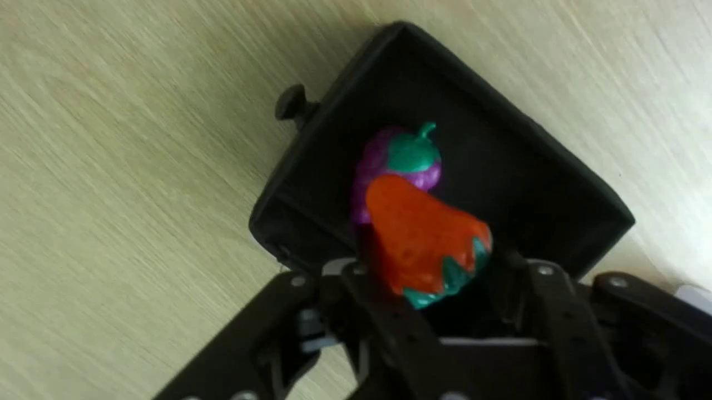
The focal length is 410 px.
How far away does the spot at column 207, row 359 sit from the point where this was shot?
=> Approximately 3.5 in.
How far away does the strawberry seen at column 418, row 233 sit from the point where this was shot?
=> Approximately 5.6 in.
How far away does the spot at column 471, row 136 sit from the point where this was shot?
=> Approximately 10.4 in.
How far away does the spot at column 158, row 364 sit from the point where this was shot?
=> Approximately 13.3 in.
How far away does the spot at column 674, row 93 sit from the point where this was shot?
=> Approximately 9.9 in.
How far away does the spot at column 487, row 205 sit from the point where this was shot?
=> Approximately 11.1 in.
